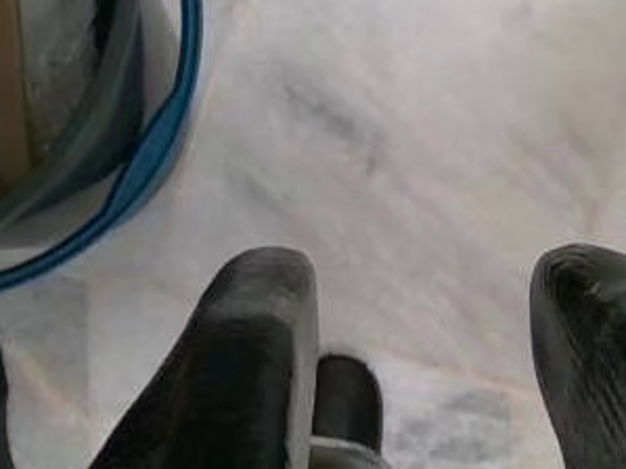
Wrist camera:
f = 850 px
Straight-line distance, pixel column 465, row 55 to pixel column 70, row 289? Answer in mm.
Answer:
359 millimeters
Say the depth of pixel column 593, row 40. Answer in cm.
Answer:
66.4 centimeters
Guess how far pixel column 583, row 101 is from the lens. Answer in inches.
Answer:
26.1 inches
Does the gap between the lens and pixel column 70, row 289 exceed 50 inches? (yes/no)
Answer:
no
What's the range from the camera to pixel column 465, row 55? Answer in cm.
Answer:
66.4 centimeters
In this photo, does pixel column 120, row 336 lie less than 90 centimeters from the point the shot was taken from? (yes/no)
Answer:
yes
